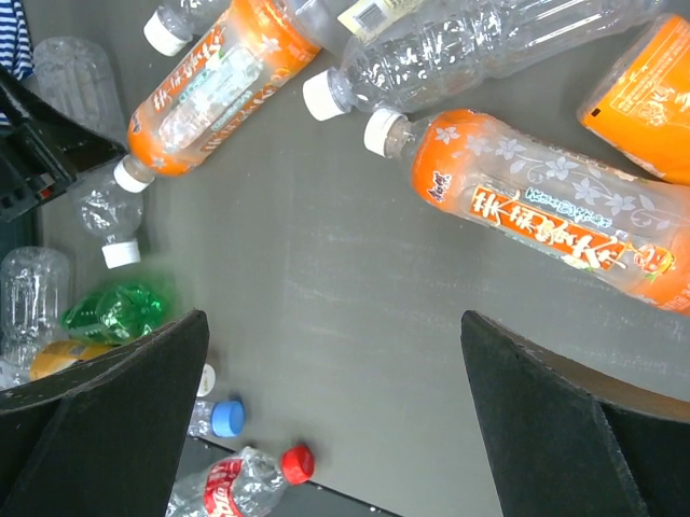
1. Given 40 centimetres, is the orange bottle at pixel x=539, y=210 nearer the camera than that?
Yes
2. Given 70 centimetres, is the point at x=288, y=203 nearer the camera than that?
Yes
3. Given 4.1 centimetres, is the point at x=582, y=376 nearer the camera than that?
No
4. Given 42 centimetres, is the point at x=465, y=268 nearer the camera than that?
Yes
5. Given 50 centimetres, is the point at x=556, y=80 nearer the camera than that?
Yes
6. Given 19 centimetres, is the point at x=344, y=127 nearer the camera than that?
No
